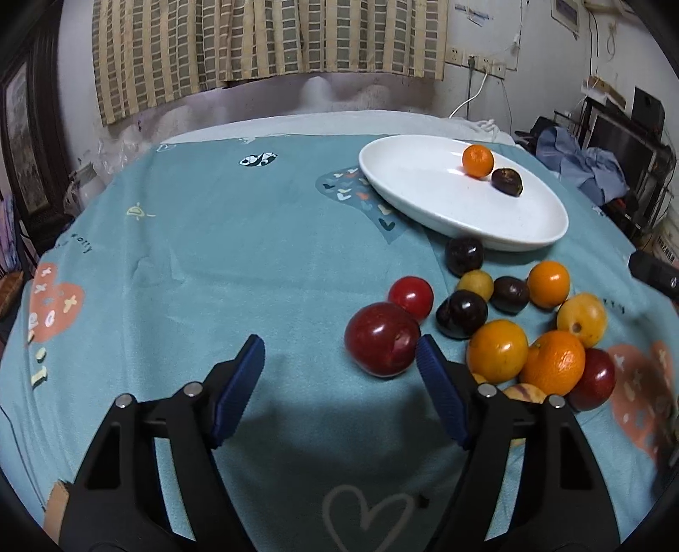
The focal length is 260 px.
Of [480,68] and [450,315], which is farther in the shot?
[480,68]

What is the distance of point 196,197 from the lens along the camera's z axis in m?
0.267

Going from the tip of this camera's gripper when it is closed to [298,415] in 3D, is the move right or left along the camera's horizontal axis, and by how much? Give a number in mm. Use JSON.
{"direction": "left", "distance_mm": 21}

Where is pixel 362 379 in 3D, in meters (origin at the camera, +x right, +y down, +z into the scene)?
(0.013, 0.060, 0.133)

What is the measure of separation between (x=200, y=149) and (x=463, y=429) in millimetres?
524

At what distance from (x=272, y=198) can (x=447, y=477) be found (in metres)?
0.273

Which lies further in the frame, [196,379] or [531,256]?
[531,256]

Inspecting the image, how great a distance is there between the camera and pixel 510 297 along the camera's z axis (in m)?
0.153

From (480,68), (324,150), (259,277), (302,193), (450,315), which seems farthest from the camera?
(480,68)

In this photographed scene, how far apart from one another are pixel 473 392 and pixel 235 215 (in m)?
0.242

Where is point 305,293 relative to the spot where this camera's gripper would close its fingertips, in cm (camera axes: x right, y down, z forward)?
(-2.2, -1.9, 4.3)

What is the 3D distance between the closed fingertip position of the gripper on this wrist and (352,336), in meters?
0.010

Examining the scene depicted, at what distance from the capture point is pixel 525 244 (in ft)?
0.556

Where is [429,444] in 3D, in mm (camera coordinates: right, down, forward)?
(46, 89, 105)

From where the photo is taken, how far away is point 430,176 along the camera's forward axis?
299mm

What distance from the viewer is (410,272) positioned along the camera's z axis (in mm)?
187

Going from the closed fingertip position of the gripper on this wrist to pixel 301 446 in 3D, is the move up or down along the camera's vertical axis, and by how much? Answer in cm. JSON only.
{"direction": "down", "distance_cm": 5.2}

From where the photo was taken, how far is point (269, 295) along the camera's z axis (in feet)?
0.562

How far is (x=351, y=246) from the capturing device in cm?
20.5

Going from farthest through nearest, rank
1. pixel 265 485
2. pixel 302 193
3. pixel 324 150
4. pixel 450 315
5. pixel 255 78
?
pixel 255 78
pixel 324 150
pixel 302 193
pixel 450 315
pixel 265 485

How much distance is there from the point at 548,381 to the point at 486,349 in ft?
0.145

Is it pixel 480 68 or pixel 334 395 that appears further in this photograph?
pixel 480 68

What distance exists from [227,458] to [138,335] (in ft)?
0.313

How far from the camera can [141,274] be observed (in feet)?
0.534

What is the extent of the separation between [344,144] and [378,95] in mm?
754

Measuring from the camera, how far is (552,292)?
146 millimetres

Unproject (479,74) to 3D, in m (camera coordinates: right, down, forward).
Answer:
(0.635, -0.884, 0.805)
